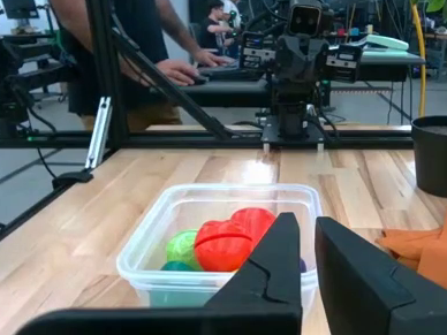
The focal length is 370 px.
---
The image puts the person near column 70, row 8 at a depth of 85 cm.
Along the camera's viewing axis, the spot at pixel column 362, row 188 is 56 cm out.
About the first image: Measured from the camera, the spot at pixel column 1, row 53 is 78 cm away.
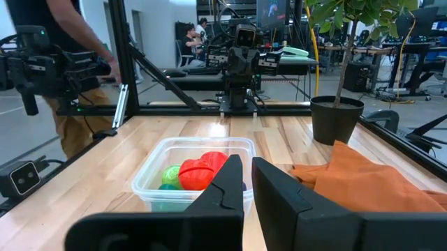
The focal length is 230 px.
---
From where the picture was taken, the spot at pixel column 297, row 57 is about 107 cm away.
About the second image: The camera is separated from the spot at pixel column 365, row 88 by 394 cm.
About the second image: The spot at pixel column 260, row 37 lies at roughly 58 cm from the camera.
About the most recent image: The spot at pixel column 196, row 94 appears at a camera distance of 110 cm.
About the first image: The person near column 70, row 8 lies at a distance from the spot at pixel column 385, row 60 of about 79 cm.
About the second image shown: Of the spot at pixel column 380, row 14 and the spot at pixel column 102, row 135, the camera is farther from the spot at pixel column 102, row 135.
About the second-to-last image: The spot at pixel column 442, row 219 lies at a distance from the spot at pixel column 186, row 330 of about 52 cm.
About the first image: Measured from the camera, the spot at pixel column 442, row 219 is 46 cm away.
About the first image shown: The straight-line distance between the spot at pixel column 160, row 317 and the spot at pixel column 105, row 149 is 80 cm.
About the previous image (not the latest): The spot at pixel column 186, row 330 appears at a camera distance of 4 cm.
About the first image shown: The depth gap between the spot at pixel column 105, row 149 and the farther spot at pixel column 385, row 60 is 19 cm.
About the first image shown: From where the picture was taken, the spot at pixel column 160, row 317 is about 4 cm away.
